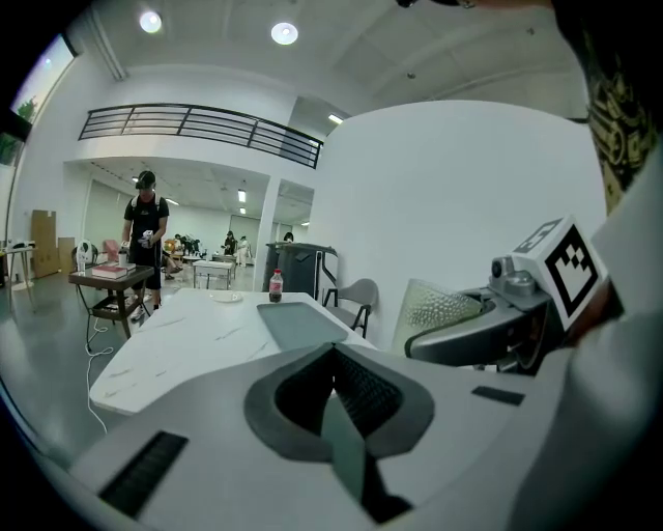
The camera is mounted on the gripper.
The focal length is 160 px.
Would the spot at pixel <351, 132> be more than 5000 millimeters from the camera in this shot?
no

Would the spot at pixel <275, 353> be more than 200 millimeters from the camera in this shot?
yes

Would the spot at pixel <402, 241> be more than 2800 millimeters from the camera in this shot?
no

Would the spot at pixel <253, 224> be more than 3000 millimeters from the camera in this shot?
yes

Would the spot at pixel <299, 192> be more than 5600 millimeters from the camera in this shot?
no

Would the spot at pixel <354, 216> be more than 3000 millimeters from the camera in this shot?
no

